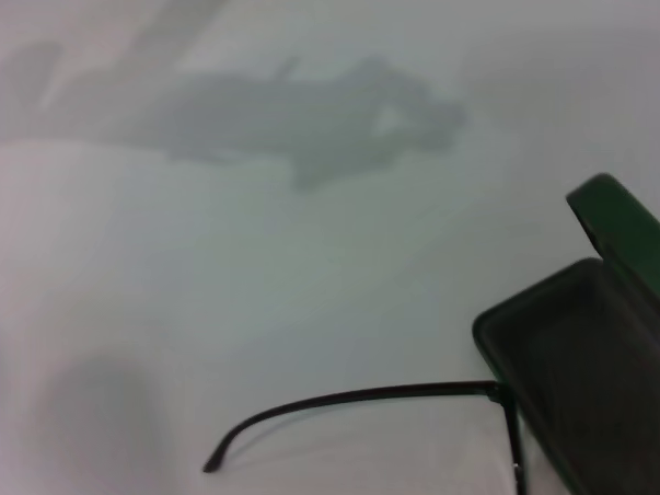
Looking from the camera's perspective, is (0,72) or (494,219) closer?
(494,219)

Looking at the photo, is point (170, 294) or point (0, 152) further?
point (0, 152)

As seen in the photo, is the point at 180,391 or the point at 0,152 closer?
the point at 180,391

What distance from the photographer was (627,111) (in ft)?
1.109

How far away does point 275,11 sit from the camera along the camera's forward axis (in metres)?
0.456

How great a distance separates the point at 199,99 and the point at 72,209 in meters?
0.107

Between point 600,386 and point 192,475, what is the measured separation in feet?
0.597

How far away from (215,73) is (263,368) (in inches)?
8.45

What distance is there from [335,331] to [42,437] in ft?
0.512

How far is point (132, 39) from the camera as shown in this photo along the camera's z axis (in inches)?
19.20

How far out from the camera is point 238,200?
0.387 m

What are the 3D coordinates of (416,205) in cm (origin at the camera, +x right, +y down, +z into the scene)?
(4.6, -2.2, 35.1)

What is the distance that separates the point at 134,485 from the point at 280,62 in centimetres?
26.6

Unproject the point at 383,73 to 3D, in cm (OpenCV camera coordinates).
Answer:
(3.2, -10.5, 40.1)

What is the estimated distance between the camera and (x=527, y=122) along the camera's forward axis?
1.163 ft

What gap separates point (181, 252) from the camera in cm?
38.1

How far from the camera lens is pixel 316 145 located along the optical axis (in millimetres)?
390

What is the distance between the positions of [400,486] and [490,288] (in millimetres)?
101

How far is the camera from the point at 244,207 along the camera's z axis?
384 mm

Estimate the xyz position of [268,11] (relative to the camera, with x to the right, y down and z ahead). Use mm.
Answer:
(-42, -162, 459)

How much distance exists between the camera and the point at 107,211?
1.359 ft
